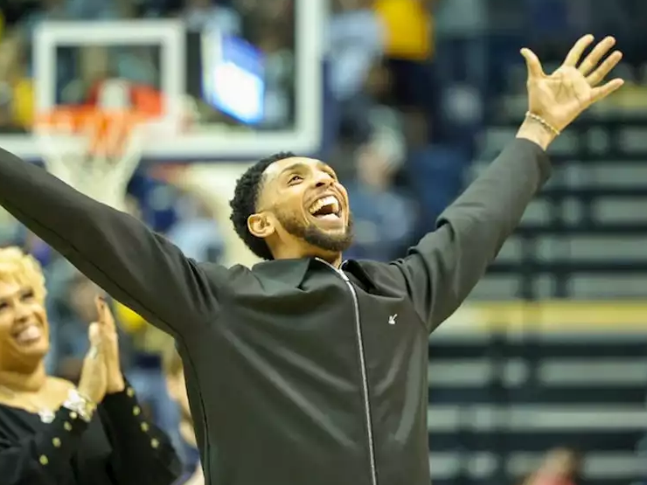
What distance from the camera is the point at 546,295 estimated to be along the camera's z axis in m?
14.6

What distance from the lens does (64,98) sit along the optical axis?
1202 centimetres

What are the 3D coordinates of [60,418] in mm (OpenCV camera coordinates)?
(-721, 482, 5094)

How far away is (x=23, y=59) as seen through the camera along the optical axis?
42.6ft

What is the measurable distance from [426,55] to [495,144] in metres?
0.98

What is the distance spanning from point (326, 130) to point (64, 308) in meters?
2.12

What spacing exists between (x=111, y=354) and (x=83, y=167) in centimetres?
626

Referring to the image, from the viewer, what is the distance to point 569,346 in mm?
14294

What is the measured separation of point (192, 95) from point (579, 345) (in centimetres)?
421

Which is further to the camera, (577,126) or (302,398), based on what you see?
(577,126)

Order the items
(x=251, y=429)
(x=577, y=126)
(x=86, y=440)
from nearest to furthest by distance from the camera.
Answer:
(x=251, y=429) < (x=86, y=440) < (x=577, y=126)

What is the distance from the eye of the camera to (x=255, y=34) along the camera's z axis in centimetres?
1247

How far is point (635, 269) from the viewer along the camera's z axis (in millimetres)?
14904

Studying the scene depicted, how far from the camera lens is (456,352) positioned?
1442 cm

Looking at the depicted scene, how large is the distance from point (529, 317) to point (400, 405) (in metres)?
10.3

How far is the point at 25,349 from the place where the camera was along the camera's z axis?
5.31m

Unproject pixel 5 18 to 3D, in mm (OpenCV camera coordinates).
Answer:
(-2454, -1728, 14355)

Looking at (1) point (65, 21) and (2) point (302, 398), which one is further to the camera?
(1) point (65, 21)

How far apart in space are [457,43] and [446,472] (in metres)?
4.13

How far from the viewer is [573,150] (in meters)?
15.7

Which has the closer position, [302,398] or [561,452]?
[302,398]

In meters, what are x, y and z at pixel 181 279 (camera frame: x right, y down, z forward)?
(-0.31, 0.08, 4.12)

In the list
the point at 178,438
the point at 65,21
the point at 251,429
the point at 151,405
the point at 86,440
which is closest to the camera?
the point at 251,429
